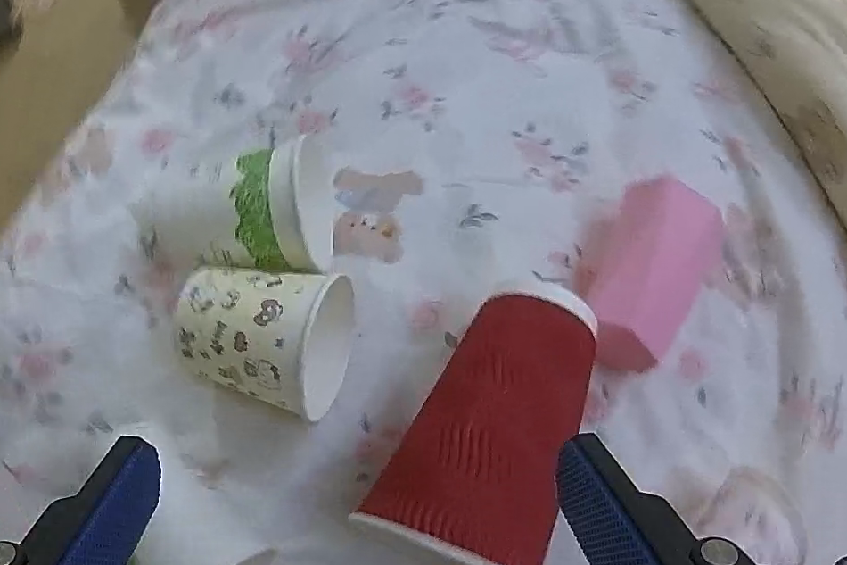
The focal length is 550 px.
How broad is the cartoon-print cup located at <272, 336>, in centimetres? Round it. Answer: Probably around 6 centimetres.
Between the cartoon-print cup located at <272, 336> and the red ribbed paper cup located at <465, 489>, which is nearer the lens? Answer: The red ribbed paper cup, I think.
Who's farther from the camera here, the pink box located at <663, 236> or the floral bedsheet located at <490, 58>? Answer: The floral bedsheet is farther.
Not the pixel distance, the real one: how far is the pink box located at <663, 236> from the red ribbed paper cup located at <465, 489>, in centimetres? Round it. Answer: Approximately 17 centimetres.
